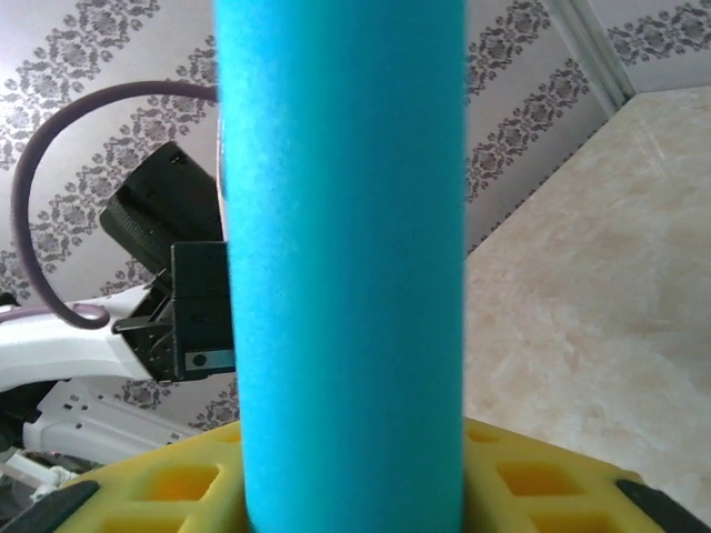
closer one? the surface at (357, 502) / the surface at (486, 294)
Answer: the surface at (357, 502)
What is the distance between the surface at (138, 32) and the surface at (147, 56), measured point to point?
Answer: 3.0cm
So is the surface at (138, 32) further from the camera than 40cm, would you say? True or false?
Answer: true
